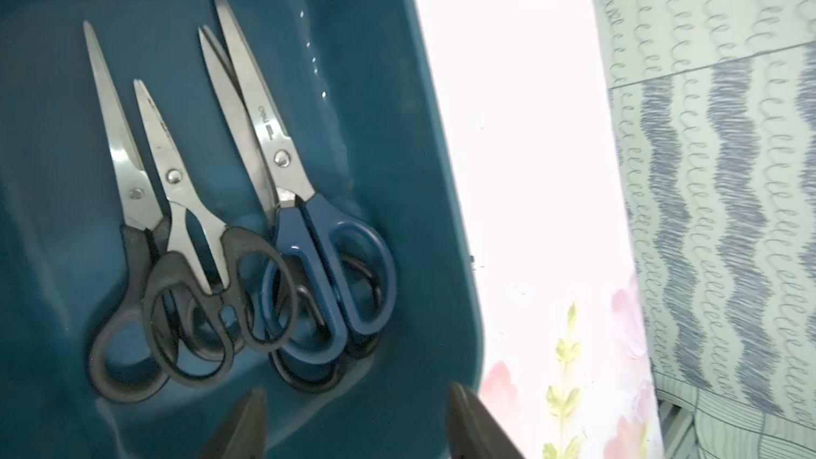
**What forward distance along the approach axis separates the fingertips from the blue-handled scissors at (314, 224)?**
3.1 inches

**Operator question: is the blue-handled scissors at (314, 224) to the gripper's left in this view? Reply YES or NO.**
YES

